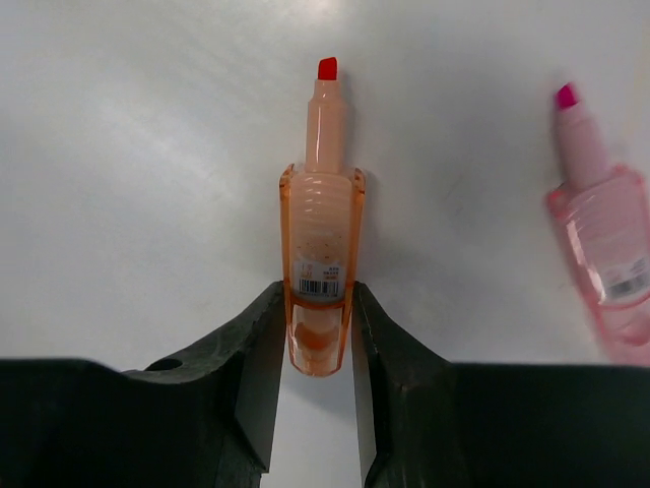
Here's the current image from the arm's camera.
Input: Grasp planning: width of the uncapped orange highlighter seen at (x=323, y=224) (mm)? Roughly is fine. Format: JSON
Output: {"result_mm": 26}
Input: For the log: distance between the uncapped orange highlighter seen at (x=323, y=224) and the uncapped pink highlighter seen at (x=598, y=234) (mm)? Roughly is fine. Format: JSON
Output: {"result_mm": 89}
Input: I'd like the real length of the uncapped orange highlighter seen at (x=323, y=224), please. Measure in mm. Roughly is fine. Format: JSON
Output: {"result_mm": 109}
